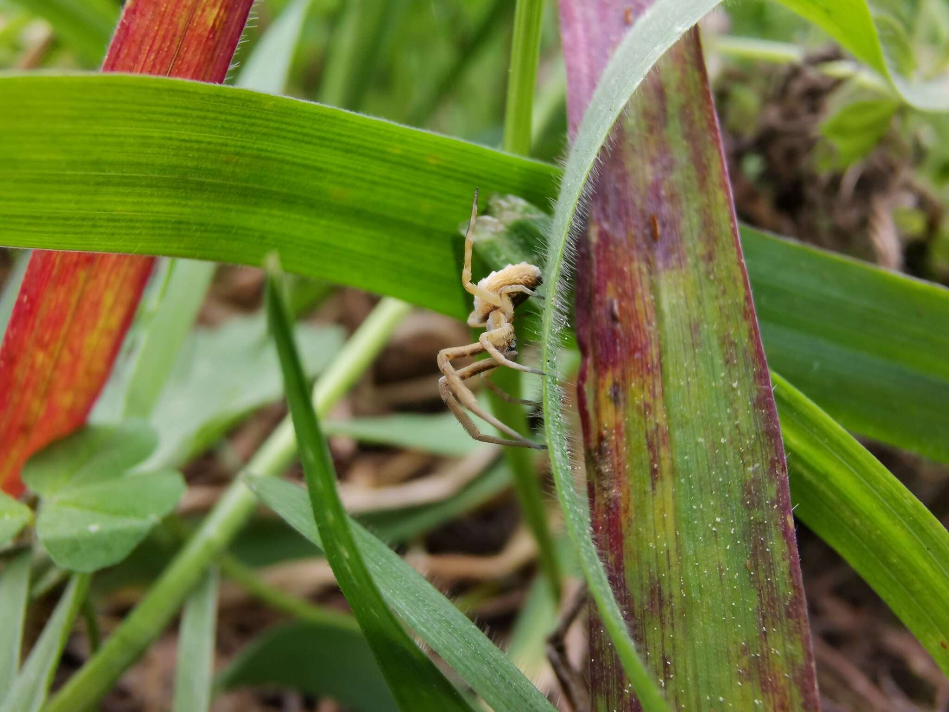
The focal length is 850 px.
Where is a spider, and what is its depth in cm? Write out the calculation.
Position in the image: (490, 343)
Edges: (477, 191), (478, 440)
Size in the image = sqrt((478 - 477)**2 + (440 - 191)**2) = 249 px
Physical size ~ 1.4 cm
Distance from the camera = focal length * physical size / size in the image = 850 * 1.4 / 249 = 4.8 cm
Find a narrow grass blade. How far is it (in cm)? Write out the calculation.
Position in the image: (166, 333)
Edges: (130, 417), (196, 261)
Size in the image = sqrt((196 - 130)**2 + (417 - 261)**2) = 169 px
Physical size ~ 1.2 cm
Distance from the camera = focal length * physical size / size in the image = 850 * 1.2 / 169 = 6.0 cm
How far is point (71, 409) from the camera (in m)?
0.05
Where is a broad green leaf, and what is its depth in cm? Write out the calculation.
Position in the image: (432, 229)
Edges: (0, 129), (943, 362)
Size in the image = sqrt((943 - 0)**2 + (362 - 129)**2) = 971 px
Physical size ~ 4.9 cm
Distance from the camera = focal length * physical size / size in the image = 850 * 4.9 / 971 = 4.3 cm
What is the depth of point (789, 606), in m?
0.04
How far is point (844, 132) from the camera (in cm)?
6.3
